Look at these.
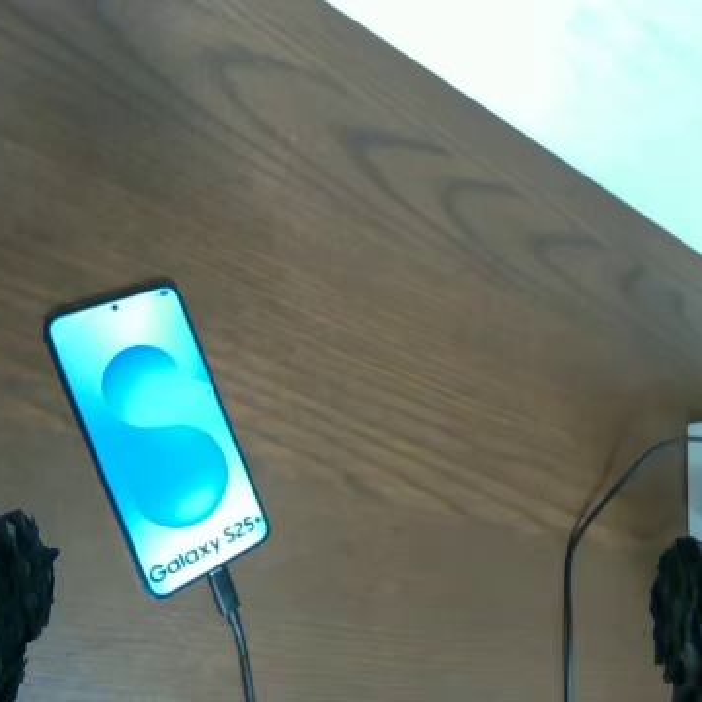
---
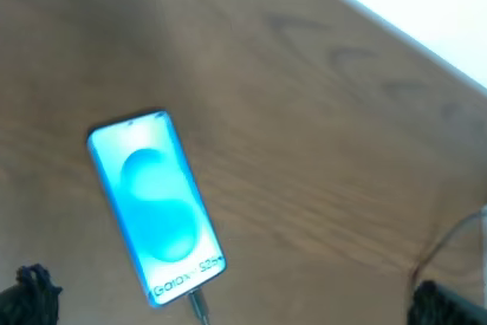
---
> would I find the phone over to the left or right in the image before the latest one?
Left.
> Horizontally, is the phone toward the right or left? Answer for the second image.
Left.
